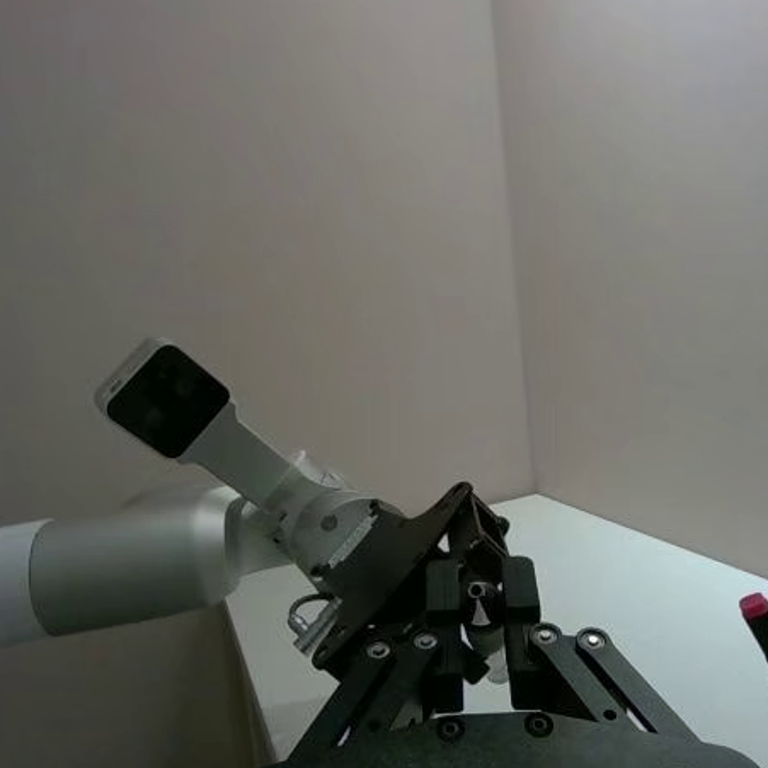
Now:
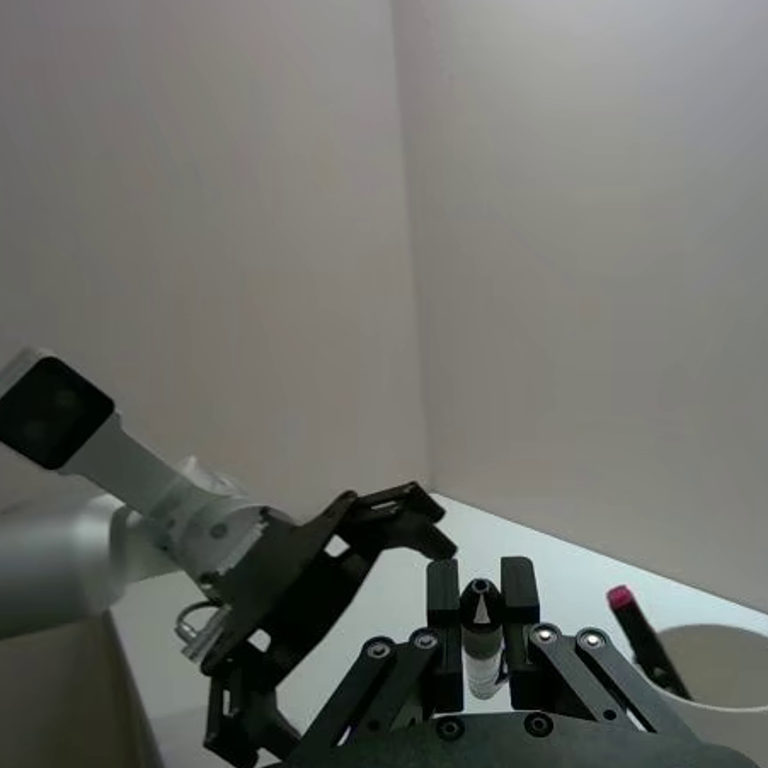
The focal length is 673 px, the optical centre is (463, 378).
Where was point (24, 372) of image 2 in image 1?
[146, 360]
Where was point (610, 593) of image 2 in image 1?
[743, 602]
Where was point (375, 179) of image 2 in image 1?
[476, 176]
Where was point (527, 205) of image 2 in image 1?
[634, 193]
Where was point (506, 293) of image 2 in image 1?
[613, 287]
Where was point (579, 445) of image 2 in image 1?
[694, 445]
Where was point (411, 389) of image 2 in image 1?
[513, 388]
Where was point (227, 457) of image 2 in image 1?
[333, 455]
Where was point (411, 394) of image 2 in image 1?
[513, 393]
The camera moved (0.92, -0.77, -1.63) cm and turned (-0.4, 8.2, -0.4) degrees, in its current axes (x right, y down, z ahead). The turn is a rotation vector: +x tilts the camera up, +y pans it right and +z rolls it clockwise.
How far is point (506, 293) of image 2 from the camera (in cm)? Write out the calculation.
Match in image 1: (613, 287)
Lens distortion: small
With the camera's turn undone = (613, 287) rotated by (0.4, -8.2, 0.4) degrees = (515, 285)
Disparity in x = 515 - 506 = 9 px, too small to triangulate
Depth ≈ 83.0 cm
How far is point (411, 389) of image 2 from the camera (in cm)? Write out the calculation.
Match in image 1: (513, 388)
Lens distortion: small
With the camera's turn undone = (513, 388) rotated by (0.4, -8.2, 0.4) degrees = (416, 383)
Disparity in y = 383 - 389 = -6 px, too small to triangulate
Depth ≈ 100.4 cm
